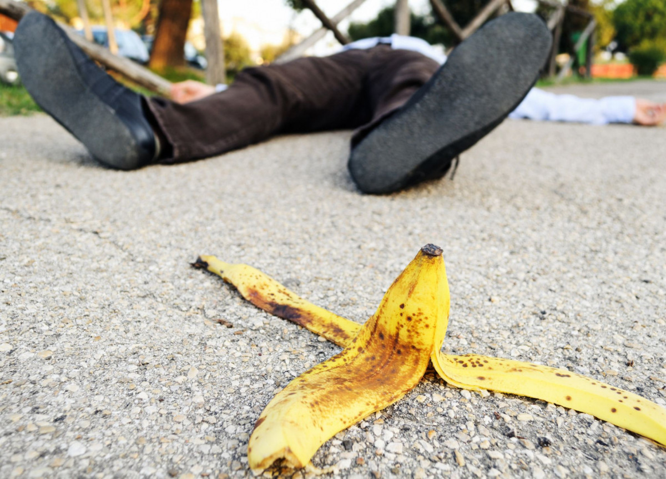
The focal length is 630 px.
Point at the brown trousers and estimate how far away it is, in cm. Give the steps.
Pixel: (293, 100)
Edges: (162, 130), (437, 66)
Size in the image = √((437 - 162)² + (130 - 66)²) = 282 px
Physical size ≈ 58.5 cm
Depth = focal length × physical size / size in the image = 630 × 58.5 / 282 = 130.7 cm
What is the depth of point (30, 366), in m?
0.65
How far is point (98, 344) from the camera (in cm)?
68.3
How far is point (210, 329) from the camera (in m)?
0.72
